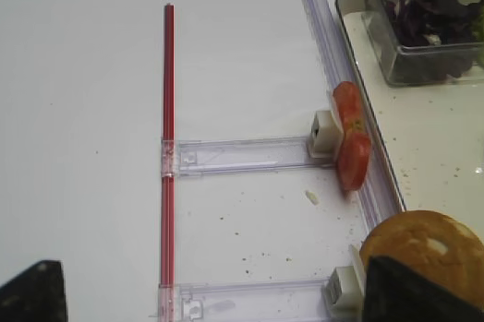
the tomato slice at (354, 153) measured length	0.045 meters.
